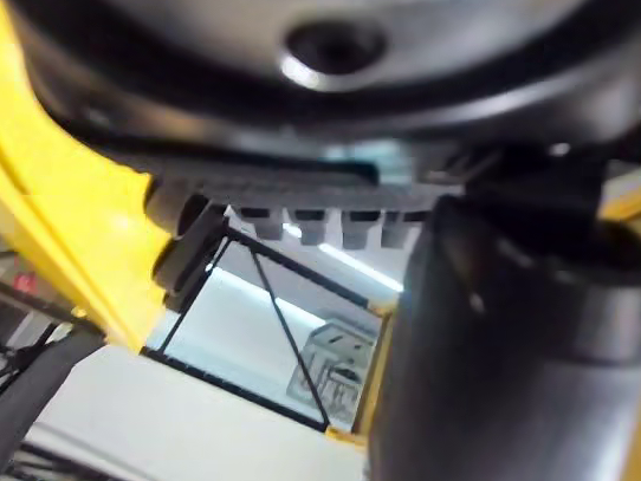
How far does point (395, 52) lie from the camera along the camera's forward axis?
0.153 feet

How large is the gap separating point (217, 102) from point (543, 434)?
2.43 inches

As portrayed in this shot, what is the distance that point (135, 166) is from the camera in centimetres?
6.3

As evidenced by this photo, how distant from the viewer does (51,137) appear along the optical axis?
25.1cm

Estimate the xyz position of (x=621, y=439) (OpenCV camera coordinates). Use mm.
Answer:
(39, 25, 42)

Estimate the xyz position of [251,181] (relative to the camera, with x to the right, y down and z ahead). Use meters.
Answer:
(-0.013, -0.011, 0.068)

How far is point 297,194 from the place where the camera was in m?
0.077

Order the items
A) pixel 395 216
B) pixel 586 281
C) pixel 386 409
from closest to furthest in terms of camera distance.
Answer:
pixel 586 281, pixel 386 409, pixel 395 216

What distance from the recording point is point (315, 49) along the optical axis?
0.157 feet

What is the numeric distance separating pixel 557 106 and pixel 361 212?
0.197ft

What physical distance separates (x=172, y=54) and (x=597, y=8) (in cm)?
5.3

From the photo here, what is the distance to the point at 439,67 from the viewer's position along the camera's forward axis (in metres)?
0.047

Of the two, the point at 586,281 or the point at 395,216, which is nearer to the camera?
the point at 586,281

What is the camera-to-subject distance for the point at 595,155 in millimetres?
51

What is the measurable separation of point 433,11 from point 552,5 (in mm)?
14

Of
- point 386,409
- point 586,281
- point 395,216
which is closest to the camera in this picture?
point 586,281

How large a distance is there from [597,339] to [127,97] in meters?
0.068

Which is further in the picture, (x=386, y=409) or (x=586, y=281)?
(x=386, y=409)

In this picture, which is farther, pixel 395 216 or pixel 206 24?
pixel 395 216

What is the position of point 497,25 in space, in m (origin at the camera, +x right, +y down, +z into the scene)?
(0.021, -0.026, 0.044)

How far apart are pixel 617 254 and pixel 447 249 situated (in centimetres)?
2.0

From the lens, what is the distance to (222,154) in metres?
0.058

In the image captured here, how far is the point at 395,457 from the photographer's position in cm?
5.6
